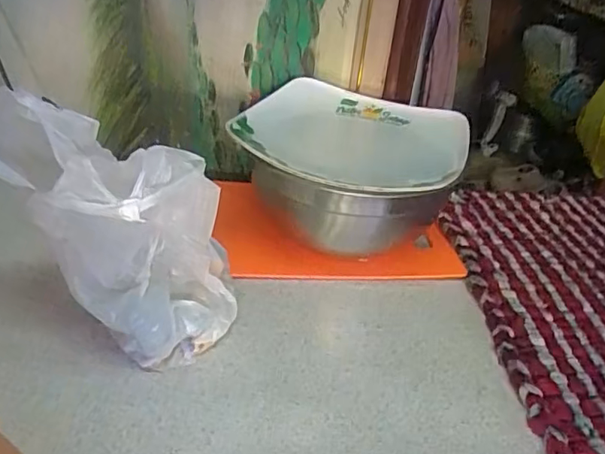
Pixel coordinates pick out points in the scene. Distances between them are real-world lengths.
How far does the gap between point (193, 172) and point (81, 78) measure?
37.1 cm

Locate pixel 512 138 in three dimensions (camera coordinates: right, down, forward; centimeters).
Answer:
(90.4, -38.0, 234.3)

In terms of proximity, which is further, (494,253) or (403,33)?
(403,33)

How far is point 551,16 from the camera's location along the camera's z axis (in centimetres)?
215.0

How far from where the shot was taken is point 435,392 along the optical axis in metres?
0.43

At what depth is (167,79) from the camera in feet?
2.24

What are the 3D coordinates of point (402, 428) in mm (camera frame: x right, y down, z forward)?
(73, 147, 398)

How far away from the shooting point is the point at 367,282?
1.760ft

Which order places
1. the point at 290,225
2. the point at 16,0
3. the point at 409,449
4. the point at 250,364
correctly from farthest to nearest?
1. the point at 16,0
2. the point at 290,225
3. the point at 250,364
4. the point at 409,449

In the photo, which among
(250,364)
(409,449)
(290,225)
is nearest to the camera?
(409,449)

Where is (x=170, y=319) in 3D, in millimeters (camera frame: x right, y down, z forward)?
(-99, 70, 414)

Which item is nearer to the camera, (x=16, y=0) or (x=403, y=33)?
(x=16, y=0)

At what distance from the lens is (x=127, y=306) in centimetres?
40.0

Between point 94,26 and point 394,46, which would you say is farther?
point 394,46

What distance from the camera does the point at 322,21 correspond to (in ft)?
2.20

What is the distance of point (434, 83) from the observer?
39.56 inches

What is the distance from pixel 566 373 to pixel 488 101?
1781 millimetres

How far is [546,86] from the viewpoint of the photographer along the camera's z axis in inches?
82.18

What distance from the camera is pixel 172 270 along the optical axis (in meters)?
0.45

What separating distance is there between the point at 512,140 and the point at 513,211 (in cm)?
183.1

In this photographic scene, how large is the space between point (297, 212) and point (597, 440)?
0.975ft

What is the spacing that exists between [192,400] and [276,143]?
29.7cm

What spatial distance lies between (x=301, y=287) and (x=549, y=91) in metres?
1.92
